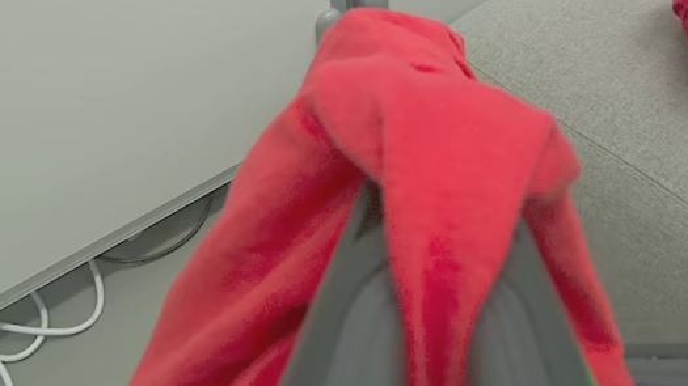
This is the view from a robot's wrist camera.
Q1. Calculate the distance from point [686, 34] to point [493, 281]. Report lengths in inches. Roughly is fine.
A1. About 20 inches

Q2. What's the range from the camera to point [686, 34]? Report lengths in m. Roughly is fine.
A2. About 0.48 meters

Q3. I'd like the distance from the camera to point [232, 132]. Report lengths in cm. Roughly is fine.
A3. About 80 centimeters

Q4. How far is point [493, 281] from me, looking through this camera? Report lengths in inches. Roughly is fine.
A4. About 3 inches

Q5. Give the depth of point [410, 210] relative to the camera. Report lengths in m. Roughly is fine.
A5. About 0.08 meters

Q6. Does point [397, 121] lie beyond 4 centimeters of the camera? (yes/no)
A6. Yes

